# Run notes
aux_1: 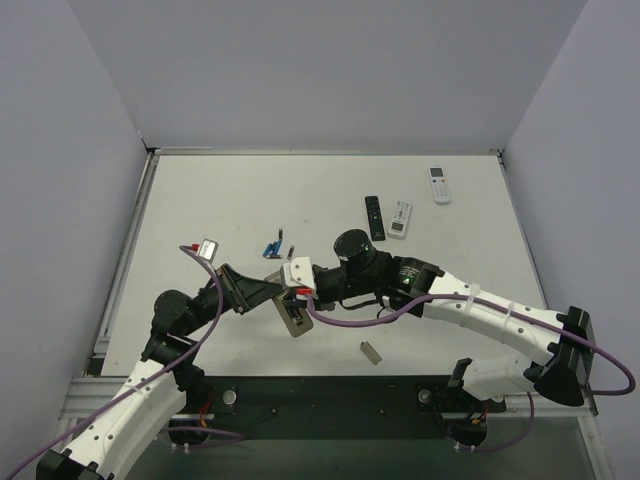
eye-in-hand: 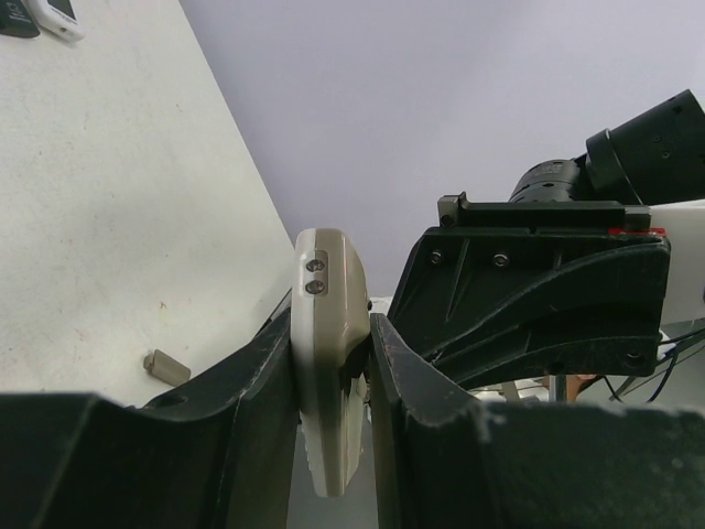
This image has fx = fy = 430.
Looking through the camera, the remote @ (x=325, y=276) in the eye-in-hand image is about 4.7 inches away.
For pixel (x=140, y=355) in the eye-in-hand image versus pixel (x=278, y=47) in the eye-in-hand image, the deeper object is pixel (x=278, y=47) in the eye-in-hand image.
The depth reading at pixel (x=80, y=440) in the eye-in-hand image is 1.3 inches.
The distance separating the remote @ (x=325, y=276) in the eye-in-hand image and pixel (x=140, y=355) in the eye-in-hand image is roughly 12.7 inches.
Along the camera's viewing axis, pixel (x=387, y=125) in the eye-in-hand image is 30.4 inches out.
